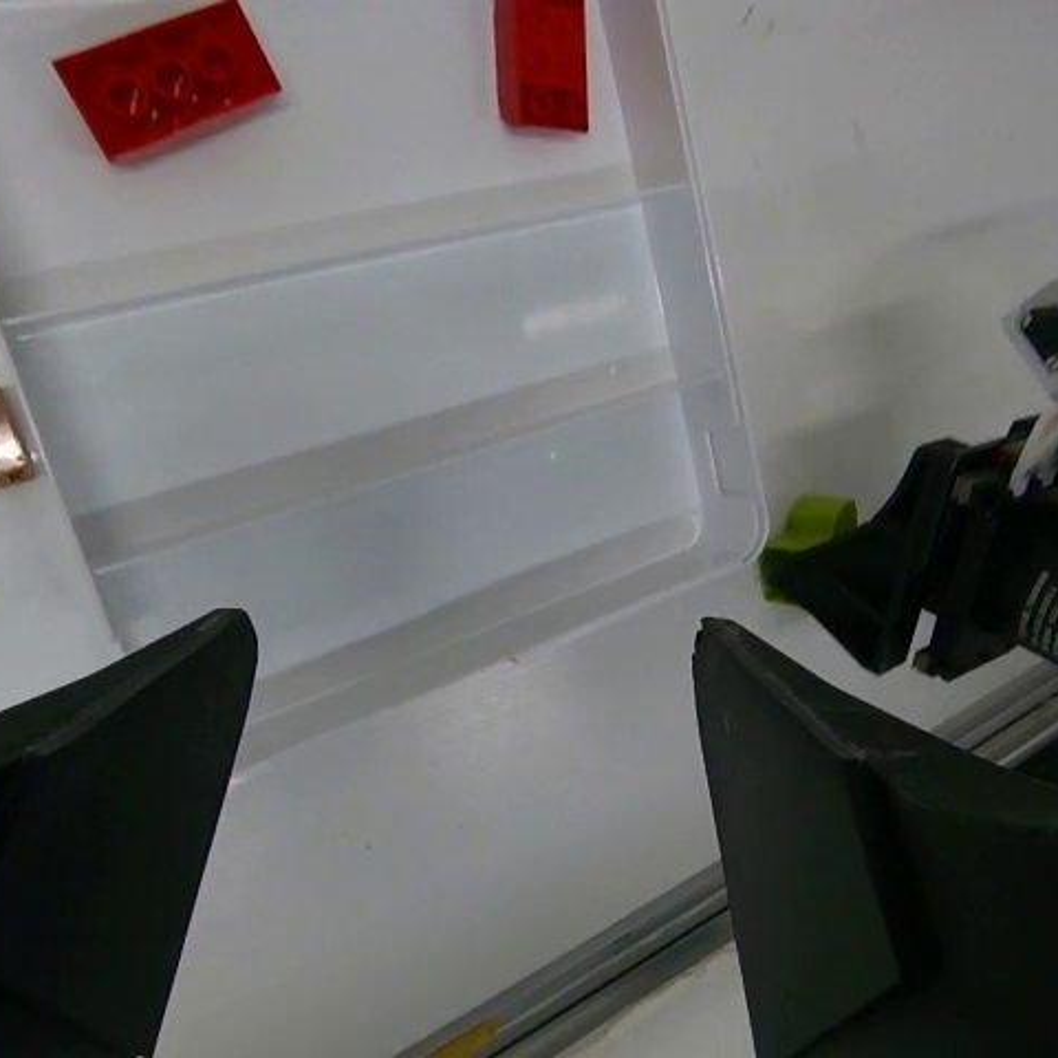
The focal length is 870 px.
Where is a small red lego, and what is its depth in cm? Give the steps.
Position in the image: (173, 78)
Edges: (83, 113), (261, 49)
Size in the image = sqrt((261 - 83)**2 + (113 - 49)**2) = 189 px
Physical size ~ 6.2 cm
Distance from the camera = focal length * physical size / size in the image = 870 * 6.2 / 189 = 28.5 cm
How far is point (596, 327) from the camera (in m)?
0.378
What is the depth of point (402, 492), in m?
0.347
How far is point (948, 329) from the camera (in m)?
0.484
